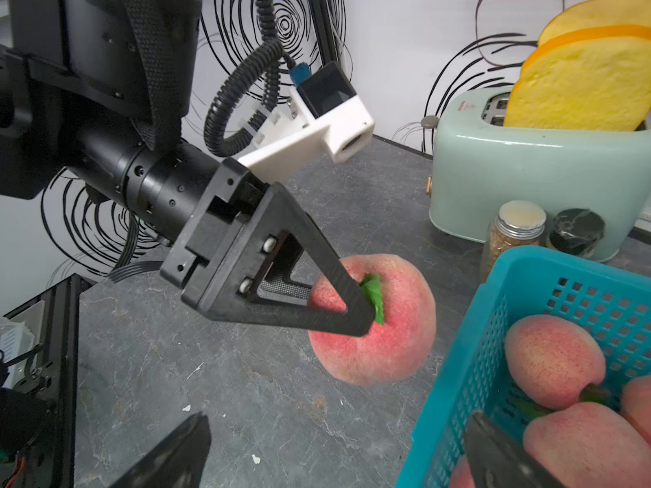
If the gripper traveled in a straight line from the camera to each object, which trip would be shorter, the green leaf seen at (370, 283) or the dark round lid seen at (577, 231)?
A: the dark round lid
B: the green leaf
B
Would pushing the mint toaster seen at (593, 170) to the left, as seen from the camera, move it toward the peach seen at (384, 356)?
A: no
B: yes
B
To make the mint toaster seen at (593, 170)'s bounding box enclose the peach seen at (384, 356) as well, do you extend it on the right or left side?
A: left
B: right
A
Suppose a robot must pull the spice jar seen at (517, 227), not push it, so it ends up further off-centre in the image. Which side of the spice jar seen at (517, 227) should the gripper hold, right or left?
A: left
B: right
B
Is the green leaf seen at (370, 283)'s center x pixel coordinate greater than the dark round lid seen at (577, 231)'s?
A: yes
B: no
B
